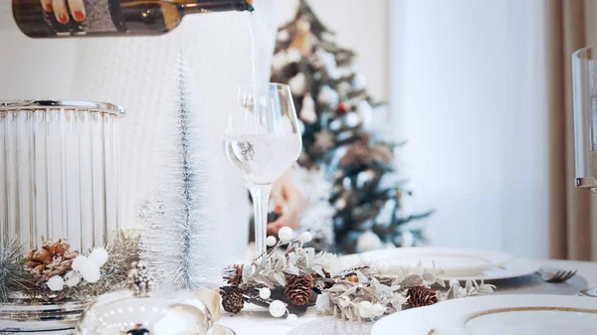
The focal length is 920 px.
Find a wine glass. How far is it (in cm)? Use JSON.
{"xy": [263, 144], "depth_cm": 106.9}
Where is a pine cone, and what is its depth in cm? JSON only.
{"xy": [50, 258], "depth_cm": 89.0}
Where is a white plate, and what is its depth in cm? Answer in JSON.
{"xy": [434, 255], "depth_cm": 124.3}
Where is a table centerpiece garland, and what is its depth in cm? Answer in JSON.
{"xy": [331, 287], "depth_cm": 91.1}
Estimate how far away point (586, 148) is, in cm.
103.0
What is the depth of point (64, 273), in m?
0.880
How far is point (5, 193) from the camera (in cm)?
92.2
